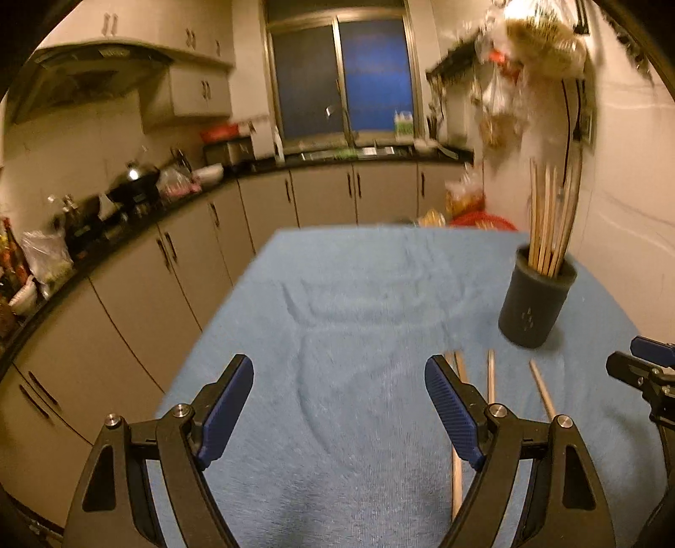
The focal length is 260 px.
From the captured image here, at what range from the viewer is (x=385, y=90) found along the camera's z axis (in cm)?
151.5

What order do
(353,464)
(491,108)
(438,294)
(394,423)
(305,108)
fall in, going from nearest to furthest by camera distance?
(353,464) → (394,423) → (438,294) → (491,108) → (305,108)

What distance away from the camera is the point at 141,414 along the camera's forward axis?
687 millimetres

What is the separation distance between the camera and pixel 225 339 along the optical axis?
0.301 meters

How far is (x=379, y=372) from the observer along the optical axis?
0.808ft

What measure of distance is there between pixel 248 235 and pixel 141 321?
3.319 feet

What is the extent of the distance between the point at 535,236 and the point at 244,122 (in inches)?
84.69

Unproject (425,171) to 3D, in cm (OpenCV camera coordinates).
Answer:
(49.2, -66.1, 128.2)

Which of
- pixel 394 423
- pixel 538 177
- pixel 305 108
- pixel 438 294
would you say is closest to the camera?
pixel 394 423

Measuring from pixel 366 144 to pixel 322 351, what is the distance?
1.831 metres

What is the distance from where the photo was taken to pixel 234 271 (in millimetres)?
1471

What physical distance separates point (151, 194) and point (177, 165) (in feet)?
1.863

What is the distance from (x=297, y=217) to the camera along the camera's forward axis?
5.084 ft

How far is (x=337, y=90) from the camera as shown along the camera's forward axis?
1.559m

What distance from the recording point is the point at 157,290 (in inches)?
33.49

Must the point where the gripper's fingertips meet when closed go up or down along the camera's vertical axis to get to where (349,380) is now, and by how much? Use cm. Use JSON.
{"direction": "down", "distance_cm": 5.3}

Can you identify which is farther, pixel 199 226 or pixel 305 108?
pixel 305 108

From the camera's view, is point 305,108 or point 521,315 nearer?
point 521,315

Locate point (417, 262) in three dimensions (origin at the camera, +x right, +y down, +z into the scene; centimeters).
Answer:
(13.4, -4.5, 41.9)

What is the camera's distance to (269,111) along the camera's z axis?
1615 millimetres

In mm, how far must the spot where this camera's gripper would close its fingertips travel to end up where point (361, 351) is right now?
147

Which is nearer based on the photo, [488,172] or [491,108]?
[491,108]

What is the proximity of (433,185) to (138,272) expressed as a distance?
58.83 inches

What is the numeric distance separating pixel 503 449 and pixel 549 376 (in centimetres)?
24.1

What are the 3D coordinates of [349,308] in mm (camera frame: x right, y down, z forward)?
(17, 24, 335)

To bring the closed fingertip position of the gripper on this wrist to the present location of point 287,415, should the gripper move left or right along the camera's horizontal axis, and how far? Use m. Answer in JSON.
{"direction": "left", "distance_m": 0.044}

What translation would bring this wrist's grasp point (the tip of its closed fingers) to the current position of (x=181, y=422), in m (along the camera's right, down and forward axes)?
(-0.049, 0.008, -0.067)
